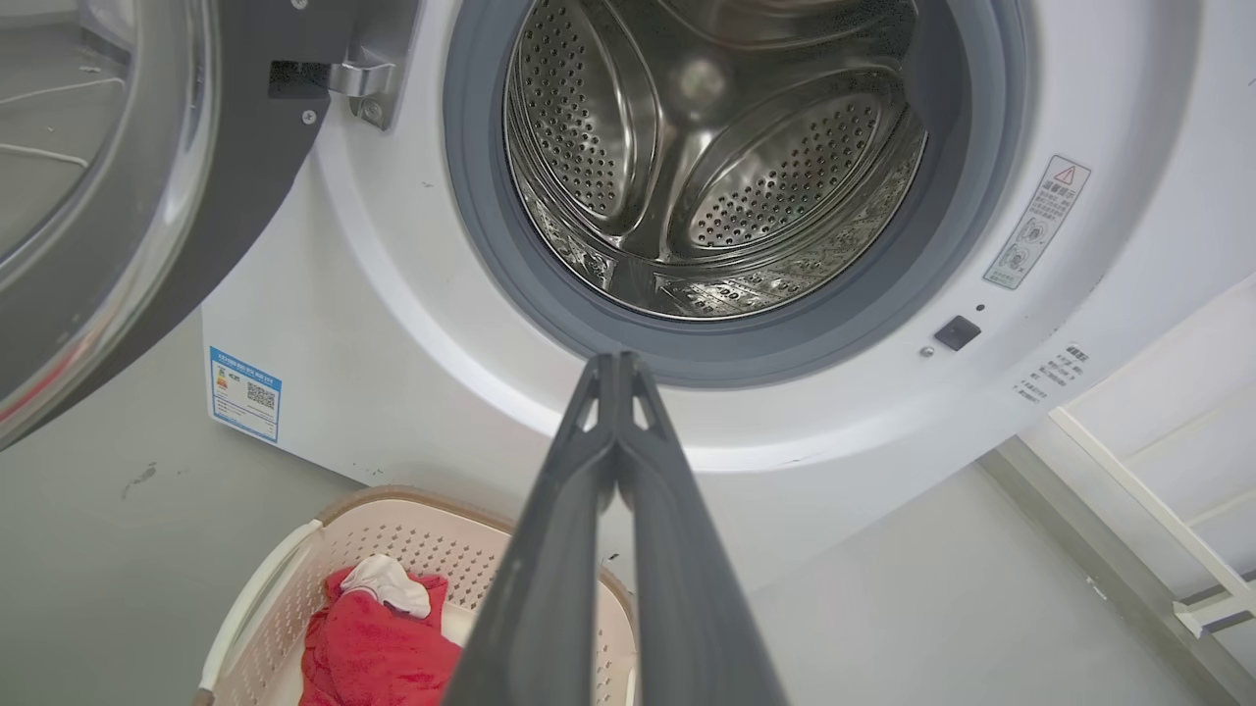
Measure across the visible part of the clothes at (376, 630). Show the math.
Real span: about 11.5 cm
Edges: (307, 630), (443, 630)
Span in pixels = 443 - 307 = 136 px
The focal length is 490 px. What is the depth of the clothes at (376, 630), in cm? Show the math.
Depth = focal length * real span / span in pixels = 490 * 11.5 / 136 = 41.4 cm
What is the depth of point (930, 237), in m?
0.304
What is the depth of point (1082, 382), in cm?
32.7
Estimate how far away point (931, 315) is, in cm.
33.5
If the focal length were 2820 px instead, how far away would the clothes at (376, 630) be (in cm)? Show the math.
Depth = focal length * real span / span in pixels = 2820 * 11.5 / 136 = 238.5 cm
